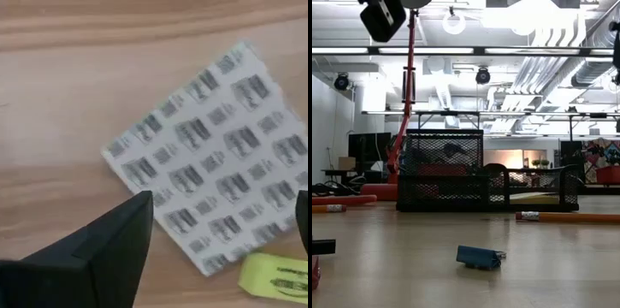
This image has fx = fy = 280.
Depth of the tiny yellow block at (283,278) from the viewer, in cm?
12.9cm
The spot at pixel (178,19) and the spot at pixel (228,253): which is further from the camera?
the spot at pixel (228,253)
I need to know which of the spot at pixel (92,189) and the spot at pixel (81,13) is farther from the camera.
the spot at pixel (92,189)
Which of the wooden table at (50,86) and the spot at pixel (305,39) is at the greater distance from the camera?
the wooden table at (50,86)
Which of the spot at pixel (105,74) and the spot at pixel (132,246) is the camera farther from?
the spot at pixel (105,74)
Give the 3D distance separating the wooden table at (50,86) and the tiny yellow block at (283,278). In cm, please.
14.2cm
